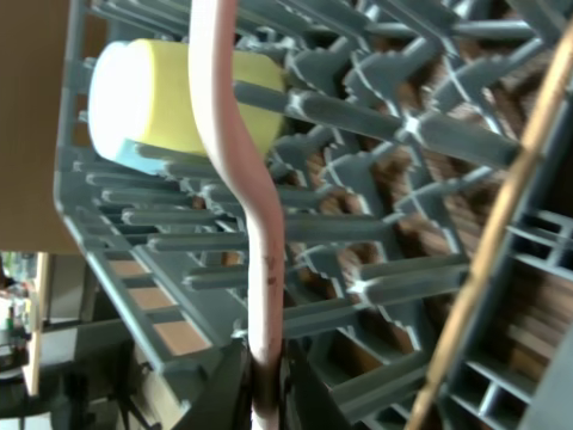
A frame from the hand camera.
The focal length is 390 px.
<question>Distance, the chopstick located at (507, 204) to pixel (496, 36)?</question>
<answer>0.079 m</answer>
<question>Do you think the fork located at (244, 179) or the yellow cup located at (151, 83) is closer to the camera?</question>
<answer>The fork</answer>
<question>The chopstick located at (507, 204) is how far from the camera?</question>
<answer>0.154 m</answer>
